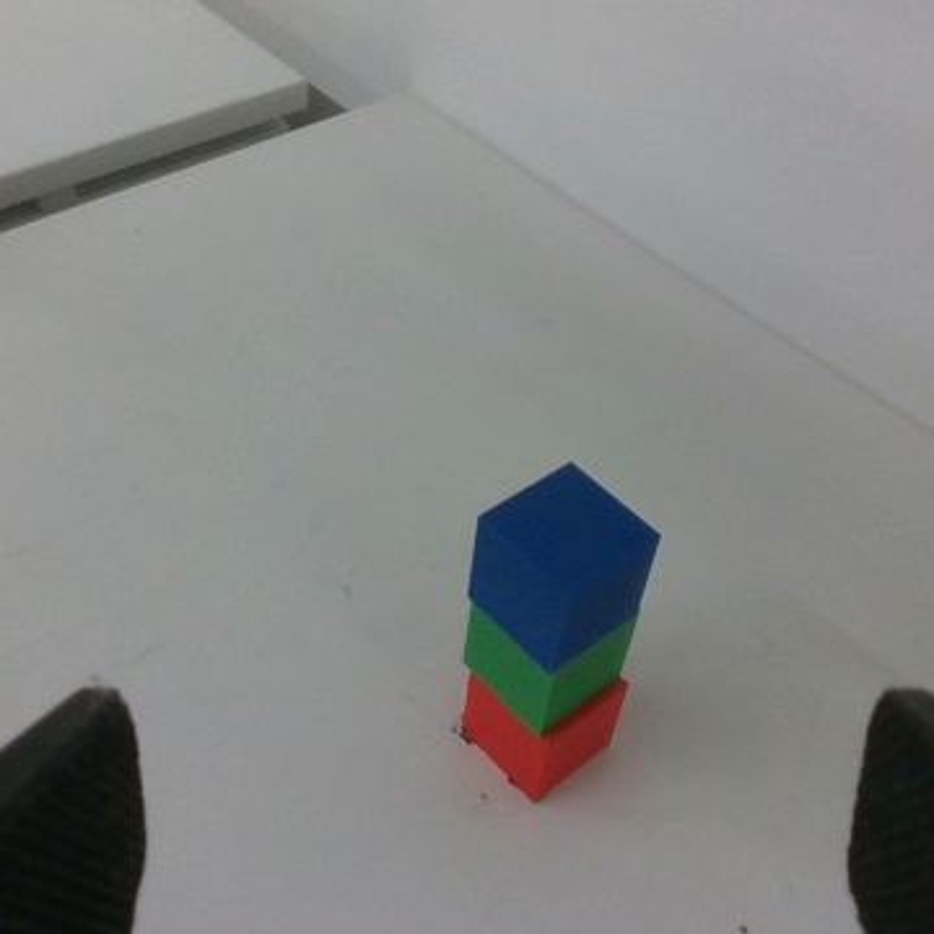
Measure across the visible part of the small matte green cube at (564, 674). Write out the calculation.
Physical size ≈ 6.2 cm
Endpoints: (471, 667), (616, 679)
Apparent size = √((616 - 471)² + (679 - 667)²) = 145 px
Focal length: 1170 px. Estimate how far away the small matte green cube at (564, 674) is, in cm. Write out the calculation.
Distance = focal length × physical size / apparent size = 1170 × 6.2 / 145 = 50.0 cm
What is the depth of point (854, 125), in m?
0.67
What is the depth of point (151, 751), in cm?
53.3
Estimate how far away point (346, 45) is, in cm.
100.9
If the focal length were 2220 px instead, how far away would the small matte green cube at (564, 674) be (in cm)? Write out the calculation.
Distance = focal length × physical size / apparent size = 2220 × 6.2 / 145 = 94.9 cm
